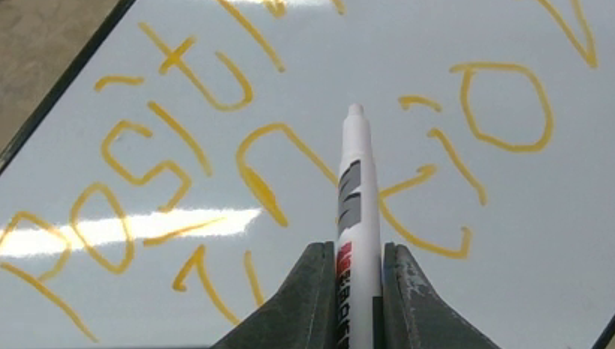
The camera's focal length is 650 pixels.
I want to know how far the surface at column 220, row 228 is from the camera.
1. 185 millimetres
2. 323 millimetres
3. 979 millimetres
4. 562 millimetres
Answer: 2.
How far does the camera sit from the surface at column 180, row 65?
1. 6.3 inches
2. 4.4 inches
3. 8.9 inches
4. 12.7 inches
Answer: 4.
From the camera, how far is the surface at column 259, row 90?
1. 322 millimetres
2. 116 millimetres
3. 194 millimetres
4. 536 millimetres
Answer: 1.
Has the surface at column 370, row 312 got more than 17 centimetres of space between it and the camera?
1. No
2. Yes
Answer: 1.
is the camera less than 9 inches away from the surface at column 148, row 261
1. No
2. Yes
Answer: 1.
